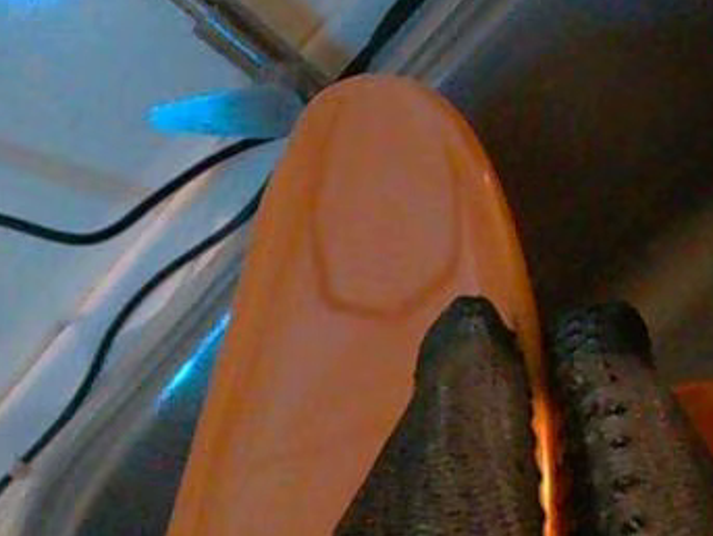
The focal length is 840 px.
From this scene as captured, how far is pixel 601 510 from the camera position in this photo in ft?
0.21

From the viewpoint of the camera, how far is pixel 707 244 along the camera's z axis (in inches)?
15.48

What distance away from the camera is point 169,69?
1.515ft

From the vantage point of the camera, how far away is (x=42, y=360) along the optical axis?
52.9 cm

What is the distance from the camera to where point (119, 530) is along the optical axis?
42.0 cm

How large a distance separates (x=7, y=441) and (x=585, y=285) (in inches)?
14.30

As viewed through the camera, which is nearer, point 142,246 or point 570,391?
point 570,391

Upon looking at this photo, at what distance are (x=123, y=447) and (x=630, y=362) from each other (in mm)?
391

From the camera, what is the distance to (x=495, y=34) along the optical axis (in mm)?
379

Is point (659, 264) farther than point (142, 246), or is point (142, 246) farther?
point (142, 246)

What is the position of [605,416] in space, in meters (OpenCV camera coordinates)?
(0.022, 0.013, 0.071)

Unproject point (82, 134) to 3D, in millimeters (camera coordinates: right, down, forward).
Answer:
(-145, -72, 473)

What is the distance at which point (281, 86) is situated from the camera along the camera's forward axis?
40.7cm

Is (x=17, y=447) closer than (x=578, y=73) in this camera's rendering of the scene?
No

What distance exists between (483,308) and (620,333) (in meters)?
0.01

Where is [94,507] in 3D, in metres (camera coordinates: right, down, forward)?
(-0.125, 0.117, 0.422)

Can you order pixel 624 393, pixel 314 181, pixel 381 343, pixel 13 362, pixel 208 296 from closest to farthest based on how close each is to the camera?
pixel 624 393 < pixel 381 343 < pixel 314 181 < pixel 208 296 < pixel 13 362

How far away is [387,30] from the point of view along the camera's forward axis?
1.495 ft

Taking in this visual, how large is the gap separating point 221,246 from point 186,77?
0.302 feet

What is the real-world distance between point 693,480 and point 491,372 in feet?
0.07

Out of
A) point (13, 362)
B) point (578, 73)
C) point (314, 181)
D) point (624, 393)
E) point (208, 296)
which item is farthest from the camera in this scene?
point (13, 362)

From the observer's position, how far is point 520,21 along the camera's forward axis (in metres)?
0.38

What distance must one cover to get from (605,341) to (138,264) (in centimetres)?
45.0
